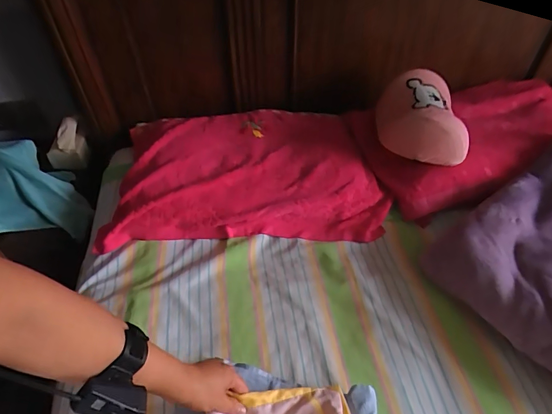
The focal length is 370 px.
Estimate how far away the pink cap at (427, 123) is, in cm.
90.3
